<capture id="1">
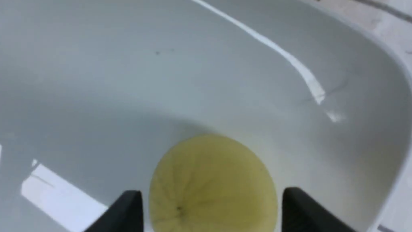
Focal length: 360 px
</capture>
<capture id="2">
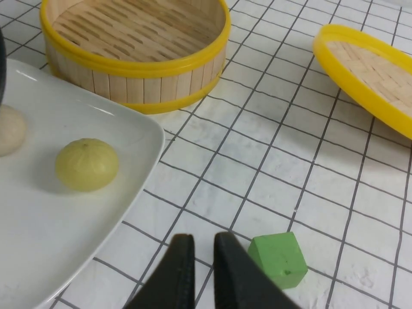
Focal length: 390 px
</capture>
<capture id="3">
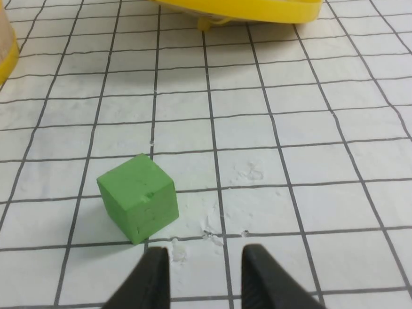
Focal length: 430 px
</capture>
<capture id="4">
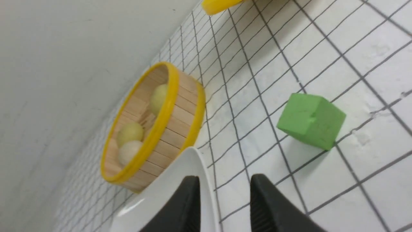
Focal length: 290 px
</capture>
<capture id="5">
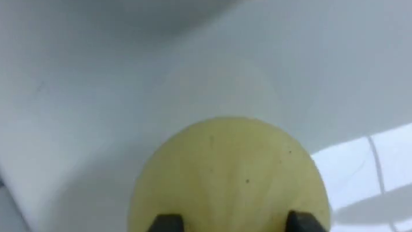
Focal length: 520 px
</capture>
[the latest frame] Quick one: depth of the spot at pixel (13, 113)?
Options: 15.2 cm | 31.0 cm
15.2 cm

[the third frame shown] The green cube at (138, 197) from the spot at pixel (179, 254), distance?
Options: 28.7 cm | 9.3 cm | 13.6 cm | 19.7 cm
13.6 cm

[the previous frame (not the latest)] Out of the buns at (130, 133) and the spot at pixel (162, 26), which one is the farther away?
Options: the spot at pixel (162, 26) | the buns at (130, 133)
the spot at pixel (162, 26)

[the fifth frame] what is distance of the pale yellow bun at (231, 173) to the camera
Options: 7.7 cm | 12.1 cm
12.1 cm

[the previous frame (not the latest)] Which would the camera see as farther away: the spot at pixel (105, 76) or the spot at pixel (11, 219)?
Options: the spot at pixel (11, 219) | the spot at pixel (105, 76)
the spot at pixel (11, 219)

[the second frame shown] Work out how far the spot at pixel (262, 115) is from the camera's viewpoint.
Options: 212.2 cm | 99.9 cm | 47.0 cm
47.0 cm

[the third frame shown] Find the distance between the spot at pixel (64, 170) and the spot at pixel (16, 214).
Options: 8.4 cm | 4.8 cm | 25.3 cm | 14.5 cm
4.8 cm

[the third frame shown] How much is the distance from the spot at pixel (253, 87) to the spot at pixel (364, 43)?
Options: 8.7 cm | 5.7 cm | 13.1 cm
13.1 cm

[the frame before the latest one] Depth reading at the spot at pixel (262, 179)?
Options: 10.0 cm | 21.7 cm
10.0 cm

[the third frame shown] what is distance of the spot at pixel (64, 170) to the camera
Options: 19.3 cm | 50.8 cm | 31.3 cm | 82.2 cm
31.3 cm

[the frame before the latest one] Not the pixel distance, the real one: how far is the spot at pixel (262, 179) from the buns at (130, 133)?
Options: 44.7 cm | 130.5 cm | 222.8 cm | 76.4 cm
44.7 cm

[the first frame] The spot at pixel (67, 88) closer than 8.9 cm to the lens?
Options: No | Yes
No

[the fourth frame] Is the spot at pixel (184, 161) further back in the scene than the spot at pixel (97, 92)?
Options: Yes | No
No

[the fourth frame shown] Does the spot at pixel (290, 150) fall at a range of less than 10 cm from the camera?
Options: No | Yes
No

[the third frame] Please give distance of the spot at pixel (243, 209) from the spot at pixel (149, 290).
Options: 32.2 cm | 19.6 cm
19.6 cm

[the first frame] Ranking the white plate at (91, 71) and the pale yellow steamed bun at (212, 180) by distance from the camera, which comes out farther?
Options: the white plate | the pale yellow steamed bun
the white plate

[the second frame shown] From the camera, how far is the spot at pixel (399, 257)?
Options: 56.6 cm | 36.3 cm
36.3 cm

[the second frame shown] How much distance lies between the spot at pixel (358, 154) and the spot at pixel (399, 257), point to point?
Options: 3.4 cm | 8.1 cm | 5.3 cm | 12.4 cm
12.4 cm

